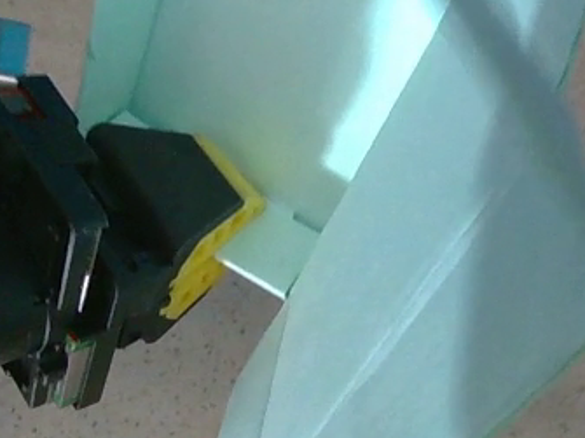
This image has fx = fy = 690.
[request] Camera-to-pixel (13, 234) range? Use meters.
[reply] 0.206m
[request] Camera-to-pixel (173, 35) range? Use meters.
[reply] 0.258m
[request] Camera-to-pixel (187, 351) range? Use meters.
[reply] 0.371m
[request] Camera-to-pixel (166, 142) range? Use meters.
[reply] 0.253m
